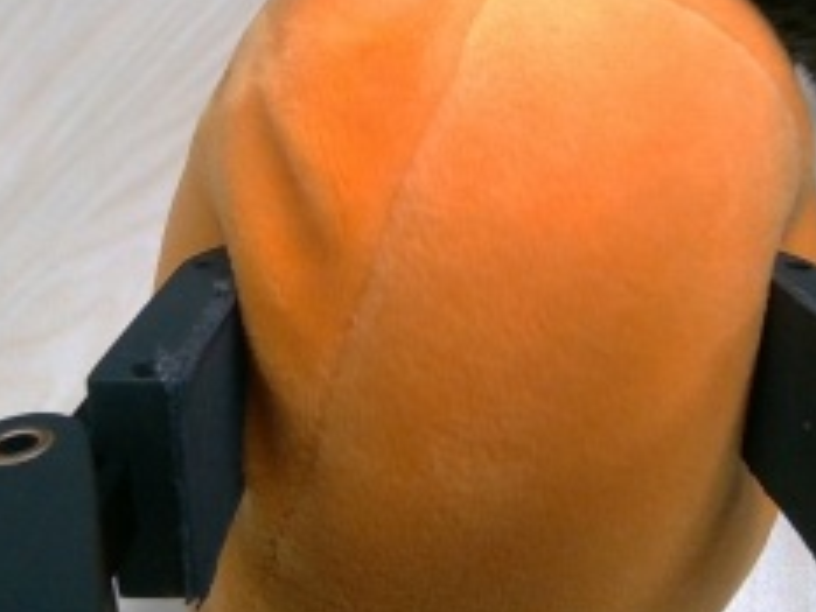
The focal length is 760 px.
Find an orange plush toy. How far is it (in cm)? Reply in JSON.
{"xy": [499, 187], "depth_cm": 7.4}
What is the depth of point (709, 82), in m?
0.079
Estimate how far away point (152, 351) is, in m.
0.070
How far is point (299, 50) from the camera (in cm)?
8.2
